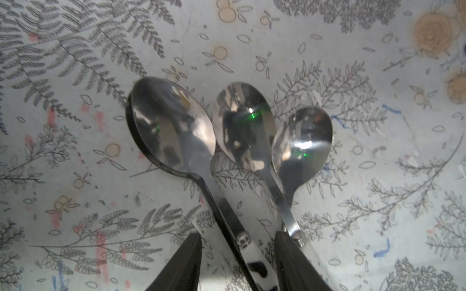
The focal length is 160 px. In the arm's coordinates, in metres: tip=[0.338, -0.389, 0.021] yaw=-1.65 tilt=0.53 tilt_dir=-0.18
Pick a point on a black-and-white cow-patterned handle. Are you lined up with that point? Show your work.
Black-and-white cow-patterned handle: pixel (261, 270)
Spot straight below the gripper: (236, 239)
Gap right in the picture ≈ 0.013 m
Gap up in the picture ≈ -0.013 m
Picture right, in the arm's axes = (cos(yaw), sin(yaw)) = (cos(-1.65), sin(-1.65)) = (-0.079, -0.997)
Picture up, in the arm's axes = (-sin(yaw), cos(yaw)) = (0.997, -0.079)
Move = gap right * picture right + gap up * picture up = 0.013 * (-0.079, -0.997) + (-0.013) * (0.997, -0.079) = (-0.014, -0.012) m
Target = tip + move = (0.338, -0.389) + (-0.014, -0.012) = (0.324, -0.401) m
Length of the move = sqrt((-0.014)^2 + (-0.012)^2) = 0.018 m
Lined up (within 0.02 m)? 0.018 < 0.02, so yes
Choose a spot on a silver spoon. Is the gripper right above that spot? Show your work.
Silver spoon: pixel (301, 147)
Spot straight below the gripper: (236, 239)
Gap right in the picture ≈ 0.037 m
Gap up in the picture ≈ 0.050 m
Picture right, in the arm's axes = (cos(yaw), sin(yaw)) = (cos(-1.65), sin(-1.65)) = (-0.079, -0.997)
Picture up, in the arm's axes = (-sin(yaw), cos(yaw)) = (0.997, -0.079)
Move = gap right * picture right + gap up * picture up = 0.037 * (-0.079, -0.997) + 0.050 * (0.997, -0.079) = (0.047, -0.041) m
Target = tip + move = (0.338, -0.389) + (0.047, -0.041) = (0.385, -0.430) m
Length of the move = sqrt(0.047^2 + (-0.041)^2) = 0.062 m
Lined up (within 0.02 m)? 0.062 >= 0.02, so no
